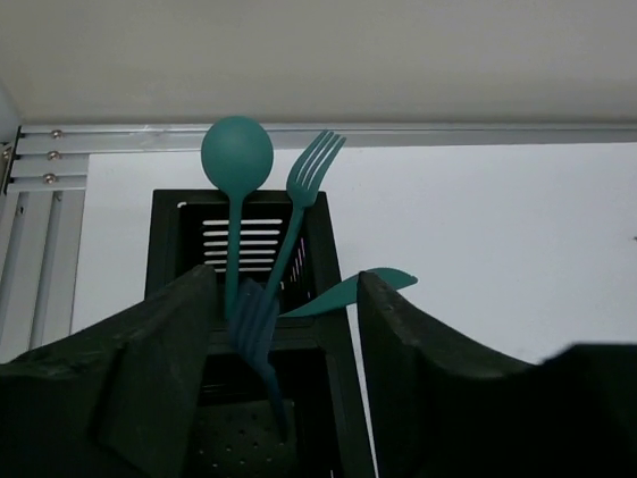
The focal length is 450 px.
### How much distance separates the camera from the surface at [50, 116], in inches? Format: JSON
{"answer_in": 18.2}

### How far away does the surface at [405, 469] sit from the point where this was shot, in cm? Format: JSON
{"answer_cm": 8.4}

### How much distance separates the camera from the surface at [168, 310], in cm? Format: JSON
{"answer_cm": 10.4}

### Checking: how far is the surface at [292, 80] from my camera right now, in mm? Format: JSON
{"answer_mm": 477}

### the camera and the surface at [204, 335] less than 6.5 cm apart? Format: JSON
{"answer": false}

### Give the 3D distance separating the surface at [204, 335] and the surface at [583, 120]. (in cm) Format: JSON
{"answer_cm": 65.5}

